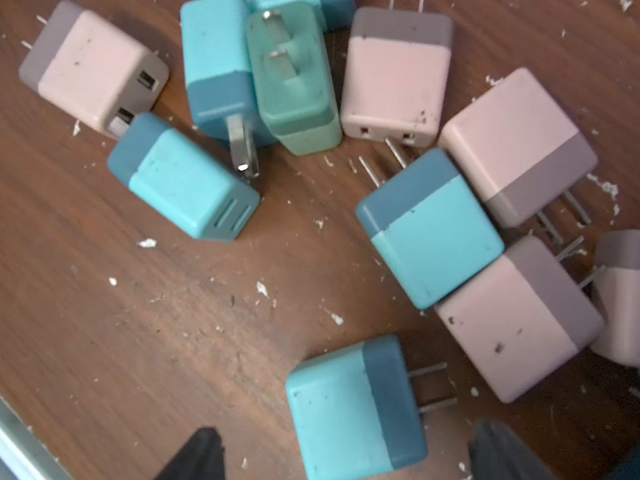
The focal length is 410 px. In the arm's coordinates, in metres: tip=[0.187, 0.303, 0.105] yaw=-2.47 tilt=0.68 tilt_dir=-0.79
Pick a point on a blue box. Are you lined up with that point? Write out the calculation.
Blue box: at (351, 394)
Where the gripper would land, going straight down: (353, 396)
Offset right in the picture ≈ 0.000 m
Offset up in the picture ≈ 0.001 m
Picture right, in the arm's axes = (cos(yaw), sin(yaw)) = (cos(-2.47), sin(-2.47)) = (-0.783, -0.622)
Picture up, in the arm's axes = (-sin(yaw), cos(yaw)) = (0.622, -0.783)
Move = offset right × picture right + offset up × picture up = 0.000 × (-0.783, -0.622) + 0.001 × (0.622, -0.783) = (0.001, -0.001) m
Target = tip + move = (0.187, 0.303) + (0.001, -0.001) = (0.188, 0.302) m
Length of the move = √(0.001² + (-0.001)²) = 0.001 m
Lined up (within 0.02 m)? 0.001 < 0.02, so yes
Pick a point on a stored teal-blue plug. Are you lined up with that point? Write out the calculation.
Stored teal-blue plug: at (157, 162)
Where the gripper would land, going straight down: (353, 396)
Offset right in the picture ≈ -0.075 m
Offset up in the picture ≈ 0.084 m
Picture right, in the arm's axes = (cos(yaw), sin(yaw)) = (cos(-2.47), sin(-2.47)) = (-0.783, -0.622)
Picture up, in the arm's axes = (-sin(yaw), cos(yaw)) = (0.622, -0.783)
Move = offset right × picture right + offset up × picture up = -0.075 × (-0.783, -0.622) + 0.084 × (0.622, -0.783) = (0.111, -0.019) m
Target = tip + move = (0.187, 0.303) + (0.111, -0.019) = (0.298, 0.284) m
Length of the move = √(0.111² + (-0.019)²) = 0.113 m
Lined up (within 0.02 m)? 0.113 ≥ 0.02, so no
